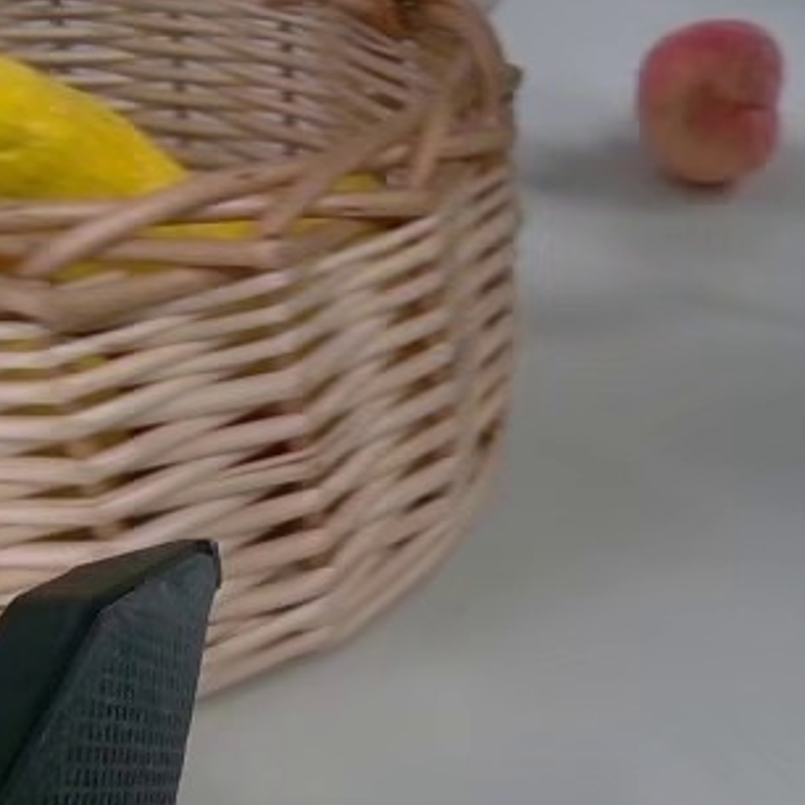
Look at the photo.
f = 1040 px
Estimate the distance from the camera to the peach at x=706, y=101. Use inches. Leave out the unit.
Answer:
15.1
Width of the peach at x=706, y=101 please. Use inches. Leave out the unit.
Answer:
2.1
